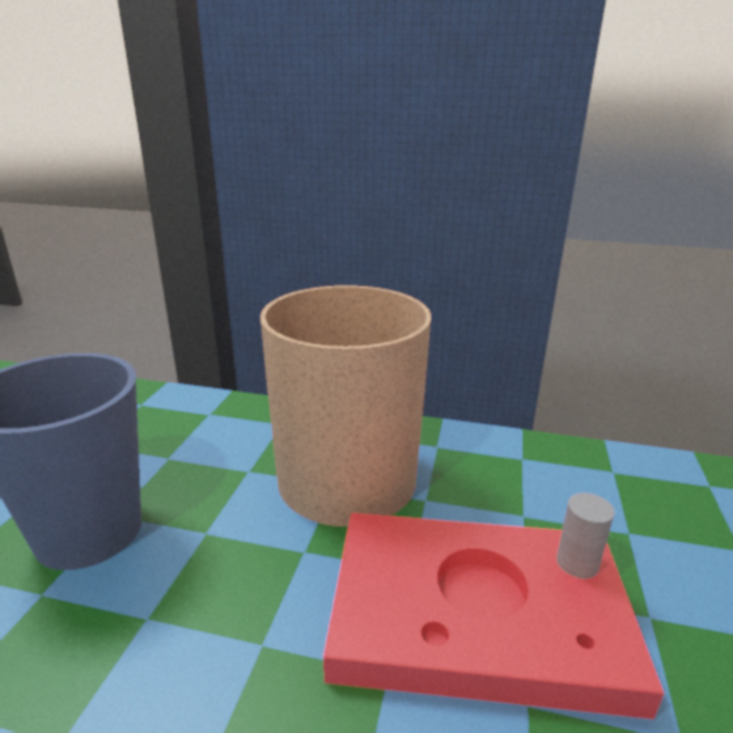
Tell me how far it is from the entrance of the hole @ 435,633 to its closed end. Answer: Approx. 0.6 cm.
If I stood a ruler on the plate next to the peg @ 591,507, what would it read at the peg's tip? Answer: Approx. 3.1 cm.
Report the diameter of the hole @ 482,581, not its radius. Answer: Approx. 3.8 cm.
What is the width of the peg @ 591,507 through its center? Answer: Approx. 1.8 cm.
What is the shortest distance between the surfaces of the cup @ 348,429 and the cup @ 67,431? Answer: Approx. 5.9 cm.
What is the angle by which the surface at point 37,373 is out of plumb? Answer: Approx. 8 degrees.
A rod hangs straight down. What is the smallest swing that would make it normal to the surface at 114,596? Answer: Approx. 0 degrees.
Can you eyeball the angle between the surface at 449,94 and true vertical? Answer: Approx. 0 degrees.
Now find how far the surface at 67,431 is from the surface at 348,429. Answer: Approx. 11.5 cm.
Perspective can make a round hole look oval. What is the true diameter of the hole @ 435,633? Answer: Approx. 1.1 cm.
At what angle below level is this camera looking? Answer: Approx. 27 degrees.
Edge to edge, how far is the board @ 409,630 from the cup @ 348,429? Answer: Approx. 0.6 cm.
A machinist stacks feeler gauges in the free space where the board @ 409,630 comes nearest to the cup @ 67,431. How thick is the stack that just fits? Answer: Approx. 10.3 cm.
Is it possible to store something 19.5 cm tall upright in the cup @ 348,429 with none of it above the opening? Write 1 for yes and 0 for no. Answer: 0
